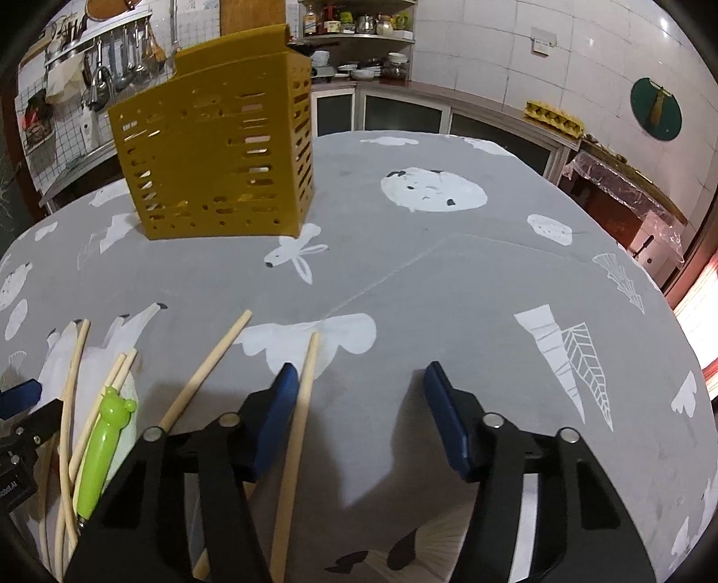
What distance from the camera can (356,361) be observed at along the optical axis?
5.25 inches

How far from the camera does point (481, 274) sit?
178 millimetres

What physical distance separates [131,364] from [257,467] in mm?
120

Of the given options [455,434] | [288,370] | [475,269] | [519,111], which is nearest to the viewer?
[455,434]

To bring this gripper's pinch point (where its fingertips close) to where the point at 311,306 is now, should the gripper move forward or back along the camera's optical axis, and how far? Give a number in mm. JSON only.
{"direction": "forward", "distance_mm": 25}

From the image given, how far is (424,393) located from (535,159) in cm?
112.8

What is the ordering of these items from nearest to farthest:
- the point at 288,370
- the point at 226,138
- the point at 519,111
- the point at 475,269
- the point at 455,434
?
the point at 455,434
the point at 288,370
the point at 226,138
the point at 475,269
the point at 519,111

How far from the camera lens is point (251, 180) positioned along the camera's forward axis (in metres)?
0.166

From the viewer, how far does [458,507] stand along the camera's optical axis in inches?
3.36

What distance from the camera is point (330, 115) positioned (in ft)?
3.897

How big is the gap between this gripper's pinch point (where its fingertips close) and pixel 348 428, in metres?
0.029

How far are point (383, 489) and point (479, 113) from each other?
121.6 centimetres

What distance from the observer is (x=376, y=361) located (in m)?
0.134

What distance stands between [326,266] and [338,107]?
54.89 inches

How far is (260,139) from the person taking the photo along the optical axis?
145 millimetres

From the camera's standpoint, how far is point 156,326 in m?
0.137

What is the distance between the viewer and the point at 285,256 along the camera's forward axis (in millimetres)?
181

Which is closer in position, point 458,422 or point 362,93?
point 458,422

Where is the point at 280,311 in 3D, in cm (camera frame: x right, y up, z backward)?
(-4.5, -0.9, -15.1)

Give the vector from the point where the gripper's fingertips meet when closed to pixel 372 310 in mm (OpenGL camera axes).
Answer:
(6, 28, -25)

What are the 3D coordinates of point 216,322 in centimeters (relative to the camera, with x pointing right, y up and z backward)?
(-8.3, -1.6, -14.3)

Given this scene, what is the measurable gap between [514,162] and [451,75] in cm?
149.8

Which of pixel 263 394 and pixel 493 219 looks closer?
pixel 263 394

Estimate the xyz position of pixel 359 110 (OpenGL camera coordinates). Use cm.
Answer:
(-0.4, 98.6, -124.5)

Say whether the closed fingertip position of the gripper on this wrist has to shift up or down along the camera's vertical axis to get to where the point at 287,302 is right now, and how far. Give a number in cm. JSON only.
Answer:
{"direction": "up", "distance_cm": 3.2}

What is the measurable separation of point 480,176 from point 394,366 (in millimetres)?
272

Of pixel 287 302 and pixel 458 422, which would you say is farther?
pixel 287 302
